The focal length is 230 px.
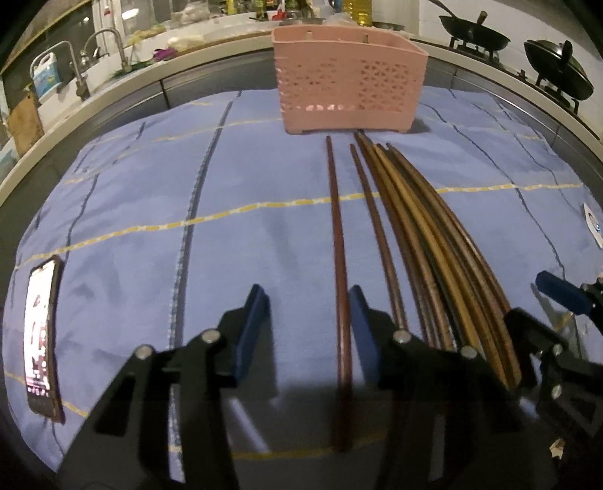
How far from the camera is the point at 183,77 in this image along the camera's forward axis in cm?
43.4

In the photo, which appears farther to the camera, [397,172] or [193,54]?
[193,54]

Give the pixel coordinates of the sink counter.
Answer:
[112,75]

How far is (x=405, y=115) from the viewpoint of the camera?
0.222 m

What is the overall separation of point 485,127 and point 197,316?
1.544 feet

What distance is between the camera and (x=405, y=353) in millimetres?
68

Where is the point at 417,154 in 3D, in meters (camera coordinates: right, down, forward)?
(0.116, -0.087, 0.211)

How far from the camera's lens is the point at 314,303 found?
4.85 inches

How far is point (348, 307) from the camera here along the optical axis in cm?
12.1

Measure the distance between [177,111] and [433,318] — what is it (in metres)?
0.451

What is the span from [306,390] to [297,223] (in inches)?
4.08

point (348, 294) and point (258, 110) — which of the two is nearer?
point (348, 294)

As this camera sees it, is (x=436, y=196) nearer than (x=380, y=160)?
Yes

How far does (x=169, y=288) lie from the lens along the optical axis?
0.417 feet

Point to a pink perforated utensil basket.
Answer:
[348, 98]

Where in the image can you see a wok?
[475, 36]

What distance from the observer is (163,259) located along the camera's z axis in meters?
0.140

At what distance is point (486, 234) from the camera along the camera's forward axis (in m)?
0.149

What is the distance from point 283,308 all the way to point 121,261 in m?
0.133

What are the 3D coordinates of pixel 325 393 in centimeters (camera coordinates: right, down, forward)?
(0.9, 7.5, 9.4)

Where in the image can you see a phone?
(39, 335)
